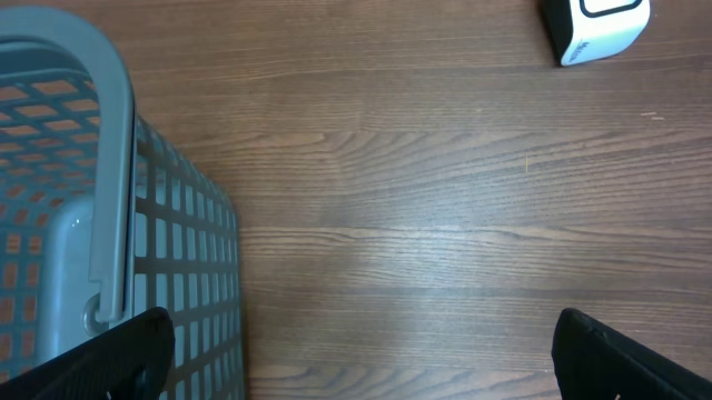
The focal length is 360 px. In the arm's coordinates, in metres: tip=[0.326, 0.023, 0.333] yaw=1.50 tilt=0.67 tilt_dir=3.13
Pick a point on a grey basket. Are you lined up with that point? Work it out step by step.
Grey basket: pixel (119, 221)
Where the gripper would land, going straight down: (369, 290)
Gap right in the image: about -0.113 m
Gap up in the image: about 0.038 m
Image right, in the arm's axes = (cos(yaw), sin(yaw)) = (cos(1.50), sin(1.50)) = (0.071, 0.997)
Image up, in the arm's axes = (-sin(yaw), cos(yaw)) = (-0.997, 0.071)
Move = gap right * image right + gap up * image up = -0.113 * (0.071, 0.997) + 0.038 * (-0.997, 0.071) = (-0.046, -0.110) m
New position = tip + move = (0.326, 0.023) + (-0.046, -0.110) = (0.280, -0.087) m
Distance to move = sqrt((-0.046)^2 + (-0.110)^2) = 0.119 m
Lined up (within 0.02 m)? 0.119 >= 0.02, so no
